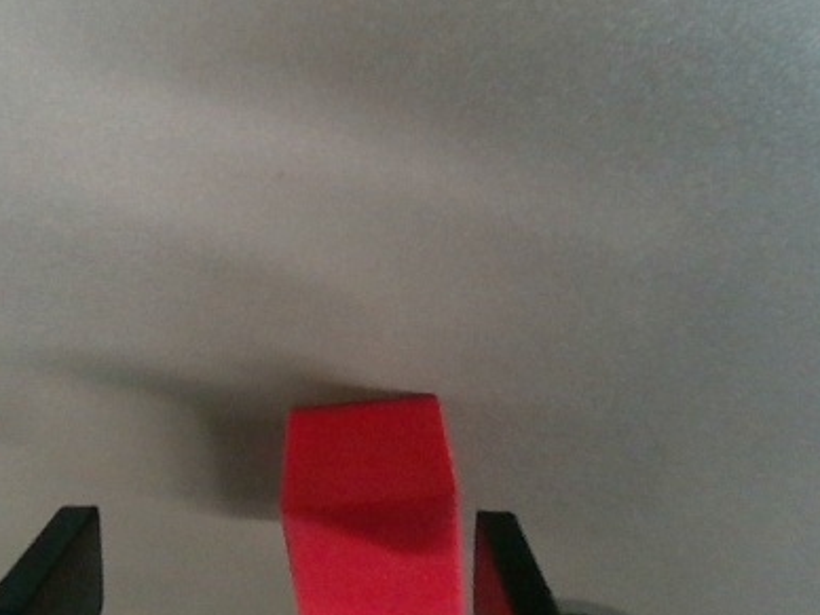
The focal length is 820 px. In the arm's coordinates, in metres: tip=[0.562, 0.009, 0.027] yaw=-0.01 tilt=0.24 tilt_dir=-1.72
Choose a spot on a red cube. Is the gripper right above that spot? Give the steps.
Red cube: at (375, 514)
Spot straight below the gripper: (286, 576)
Gap right in the image ≈ 0.018 m
Gap up in the image ≈ 0.019 m
Image right, in the arm's axes = (cos(yaw), sin(yaw)) = (cos(-0.01), sin(-0.01)) = (1.000, -0.010)
Image up, in the arm's axes = (-sin(yaw), cos(yaw)) = (0.010, 1.000)
Move = gap right × image right + gap up × image up = 0.018 × (1.000, -0.010) + 0.019 × (0.010, 1.000) = (0.018, 0.019) m
Target = tip + move = (0.562, 0.009) + (0.018, 0.019) = (0.580, 0.028) m
Distance to move = √(0.018² + 0.019²) = 0.026 m
Lined up (within 0.02 m)? 0.026 ≥ 0.02, so no
